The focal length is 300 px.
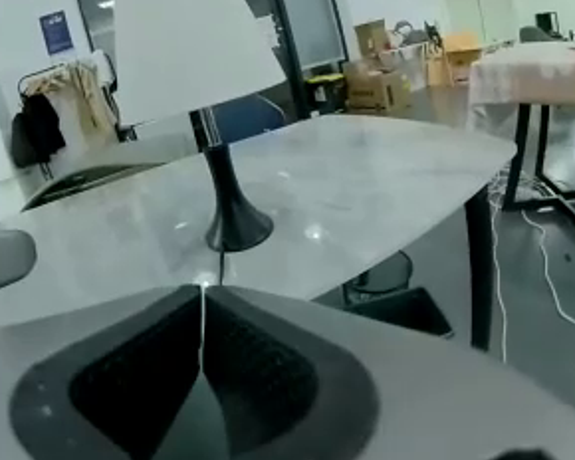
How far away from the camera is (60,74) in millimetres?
2130

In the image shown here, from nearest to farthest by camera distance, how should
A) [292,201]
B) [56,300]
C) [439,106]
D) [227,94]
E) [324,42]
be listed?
1. [227,94]
2. [56,300]
3. [292,201]
4. [439,106]
5. [324,42]

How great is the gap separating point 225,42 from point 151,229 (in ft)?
1.165

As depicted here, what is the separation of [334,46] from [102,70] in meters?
3.177

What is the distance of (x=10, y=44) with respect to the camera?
1836 mm

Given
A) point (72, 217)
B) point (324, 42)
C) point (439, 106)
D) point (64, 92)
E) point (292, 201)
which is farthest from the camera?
point (324, 42)

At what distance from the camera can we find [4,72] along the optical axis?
192.8cm

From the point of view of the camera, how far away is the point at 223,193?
0.393 meters

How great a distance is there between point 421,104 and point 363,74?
31.78 inches

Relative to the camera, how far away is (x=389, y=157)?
1.849 ft

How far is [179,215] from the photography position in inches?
20.35

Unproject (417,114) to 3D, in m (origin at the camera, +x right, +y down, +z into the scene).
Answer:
(1.510, -1.208, 3.232)

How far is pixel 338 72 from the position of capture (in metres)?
3.958

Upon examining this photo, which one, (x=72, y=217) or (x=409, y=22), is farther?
(x=409, y=22)

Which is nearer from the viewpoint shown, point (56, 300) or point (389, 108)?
point (56, 300)

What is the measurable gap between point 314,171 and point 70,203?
648 mm

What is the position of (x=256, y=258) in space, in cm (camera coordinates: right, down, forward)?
(-3.7, 3.6, 38.1)

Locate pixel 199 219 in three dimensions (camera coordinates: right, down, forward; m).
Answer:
(-0.146, -0.015, 0.494)

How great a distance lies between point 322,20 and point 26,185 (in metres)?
4.317

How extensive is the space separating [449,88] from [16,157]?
551.5 centimetres

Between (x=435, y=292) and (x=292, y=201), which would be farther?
(x=435, y=292)

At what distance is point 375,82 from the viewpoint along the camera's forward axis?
11.156 ft

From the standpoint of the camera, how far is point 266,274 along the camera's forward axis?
1.154ft
